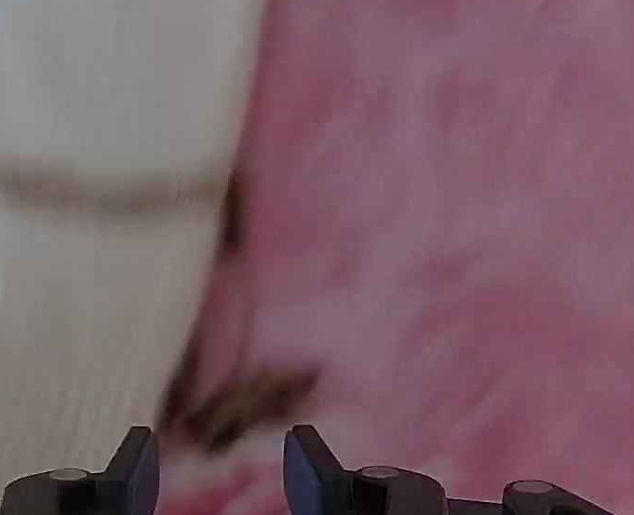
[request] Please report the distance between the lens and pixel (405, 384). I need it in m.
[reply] Approximately 0.236 m.
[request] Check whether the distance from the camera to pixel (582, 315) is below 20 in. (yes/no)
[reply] Yes.
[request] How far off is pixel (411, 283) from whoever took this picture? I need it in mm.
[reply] About 251 mm from the camera.
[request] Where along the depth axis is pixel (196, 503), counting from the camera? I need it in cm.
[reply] It's 21.4 cm away.
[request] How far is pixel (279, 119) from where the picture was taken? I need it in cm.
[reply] Maybe 27.4 cm.
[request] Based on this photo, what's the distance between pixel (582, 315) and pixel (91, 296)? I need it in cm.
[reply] Roughly 18.3 cm in a straight line.
